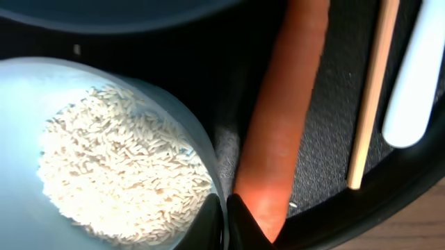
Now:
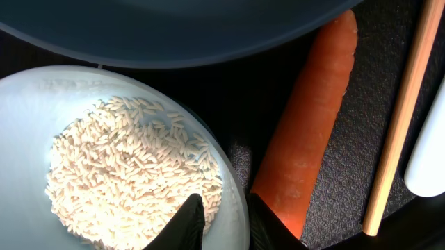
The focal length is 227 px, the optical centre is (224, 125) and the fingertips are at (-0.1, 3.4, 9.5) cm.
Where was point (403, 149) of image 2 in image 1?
[379, 102]
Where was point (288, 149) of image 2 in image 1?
[272, 112]
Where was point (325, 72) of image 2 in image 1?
[301, 30]
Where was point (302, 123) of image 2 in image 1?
[281, 84]
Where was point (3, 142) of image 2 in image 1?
out of view
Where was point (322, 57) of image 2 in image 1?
[299, 15]
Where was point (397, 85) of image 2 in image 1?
[370, 39]
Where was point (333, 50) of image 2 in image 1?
[308, 8]
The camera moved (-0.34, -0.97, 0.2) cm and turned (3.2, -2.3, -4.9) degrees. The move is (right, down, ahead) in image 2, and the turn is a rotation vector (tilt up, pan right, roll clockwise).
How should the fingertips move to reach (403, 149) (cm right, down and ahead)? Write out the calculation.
Match in image 1: (379, 102)
Lens distortion: small
Corrected for the turn = (379, 102) rotated by (-3.2, 2.3, 4.9) degrees = (393, 128)
Shift in y = 128 - 149 = -21 px
Pixels from centre = 128 - 125 = 3 px
Depth = (focal length * move down - pixels from centre * move ahead) / shift = (227 * (-0.97) - 3 * 0.2) / (-21) = (-220.19 - 0.6) / (-21) = -220.79 / (-21) = 10.5 cm
Right of the camera = (x - centre x) * depth / focal length = (403 - 224) * 10.5 / 227 = 8.3 cm
Down from the camera = (y - centre y) * depth / focal length = (149 - 125) * 10.5 / 227 = 1.1 cm
From the fingertips = (right, down, depth) - fingertips = (8.3, 1.1, 10.5) - (-0.1, 3.4, 9.5) = (8.4, -2.3, 1.0) cm
Between the fingers? no
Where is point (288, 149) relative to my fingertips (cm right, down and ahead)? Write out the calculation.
Match in image 1: (272, 112)
Lens distortion: small
Corrected for the turn = (272, 112) rotated by (-3.2, 2.3, 4.9) degrees = (282, 129)
Shift in y = 129 - 149 = -20 px
Pixels from centre = 129 - 125 = 4 px
Depth = (focal length * move down - pixels from centre * move ahead) / shift = (227 * (-0.97) - 4 * 0.2) / (-20) = (-220.19 - 0.8) / (-20) = -220.99 / (-20) = 11.0 cm
Right of the camera = (x - centre x) * depth / focal length = (288 - 224) * 11.0 / 227 = 3.1 cm
Down from the camera = (y - centre y) * depth / focal length = (149 - 125) * 11.0 / 227 = 1.2 cm
From the fingertips = (right, down, depth) - fingertips = (3.1, 1.2, 11.0) - (-0.1, 3.4, 9.5) = (3.2, -2.2, 1.5) cm
Between the fingers? no
